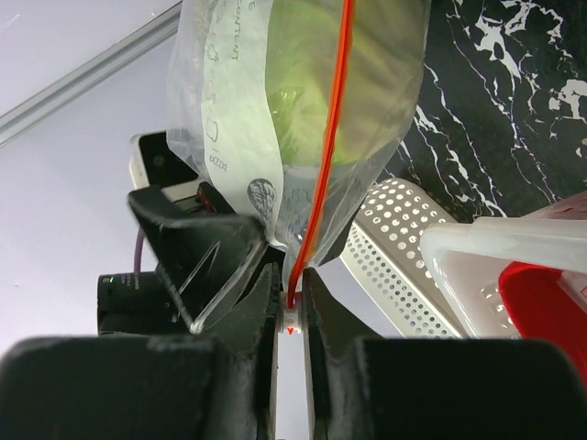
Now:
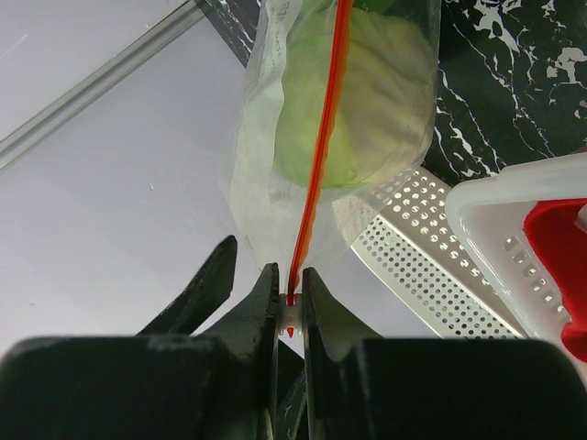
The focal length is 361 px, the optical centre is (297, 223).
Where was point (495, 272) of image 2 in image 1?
[470, 320]
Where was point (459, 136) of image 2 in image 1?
[455, 159]
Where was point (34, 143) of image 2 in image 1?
[29, 124]
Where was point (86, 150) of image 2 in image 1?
[82, 136]
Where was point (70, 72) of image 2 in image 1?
[70, 55]
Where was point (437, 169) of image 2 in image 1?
[433, 189]
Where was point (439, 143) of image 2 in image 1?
[435, 164]
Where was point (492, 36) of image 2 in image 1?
[493, 58]
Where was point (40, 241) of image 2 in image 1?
[29, 224]
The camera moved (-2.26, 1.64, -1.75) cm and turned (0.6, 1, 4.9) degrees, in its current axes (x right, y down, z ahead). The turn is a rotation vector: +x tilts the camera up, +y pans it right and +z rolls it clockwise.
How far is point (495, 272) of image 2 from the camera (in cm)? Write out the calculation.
Match in image 1: (470, 320)
Lens distortion: small
Without the rotation = (470, 320) rotated by (-0.6, -1, -4.9) degrees = (471, 308)
Shift in y = 308 - 272 = 36 px
Pixels from centre = 308 - 223 = 85 px
Depth = (focal length * move down - pixels from centre * move ahead) / shift = (361 * 1.64 - 85 * (-1.75)) / 36 = (592.04 - (-148.75)) / 36 = 740.79 / 36 = 20.6 cm
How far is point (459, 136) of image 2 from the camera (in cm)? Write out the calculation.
Match in image 1: (455, 159)
Lens distortion: small
Without the rotation = (455, 159) rotated by (-0.6, -1, -4.9) degrees = (441, 150)
Shift in x = 441 - 459 = -18 px
Pixels from centre = 441 - 297 = 144 px
Depth = (focal length * move right - pixels from centre * move ahead) / shift = (361 * (-2.26) - 144 * (-1.75)) / (-18) = (-815.86 - (-252)) / (-18) = -563.86 / (-18) = 31.3 cm
